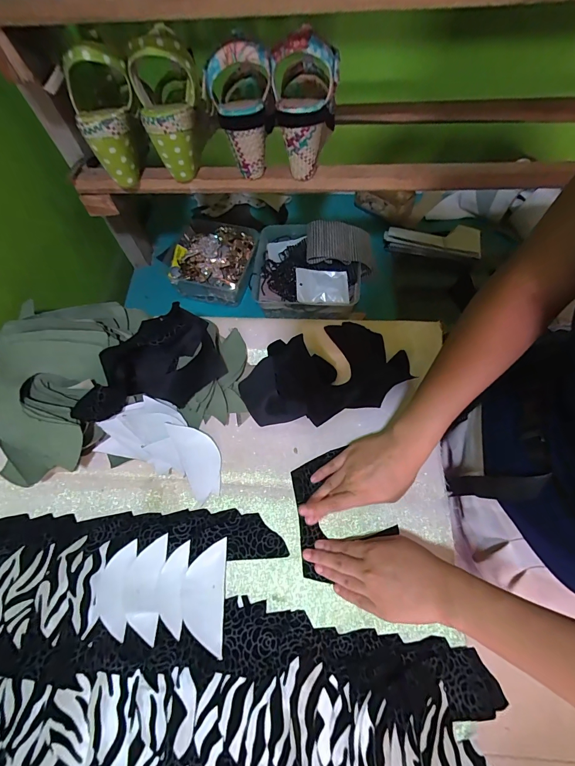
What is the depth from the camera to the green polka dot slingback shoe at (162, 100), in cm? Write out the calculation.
Edge pixels: (151, 27), (192, 179)
Actual size across the view ≈ 20.5 cm
Size in the image = sqrt((192 - 151)^2 + (179 - 27)^2) = 157 px
Focal length ≈ 350 px
Distance from the camera = focal length * actual size / size in the image = 350 * 20.5 / 157 = 45.7 cm
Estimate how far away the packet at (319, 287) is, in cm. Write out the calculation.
Edge pixels: (296, 286), (348, 286)
Actual size across the view ≈ 9.6 cm
Size in the image = 348 - 296 = 52 px
Distance from the camera = focal length * actual size / size in the image = 350 * 9.6 / 52 = 64.6 cm
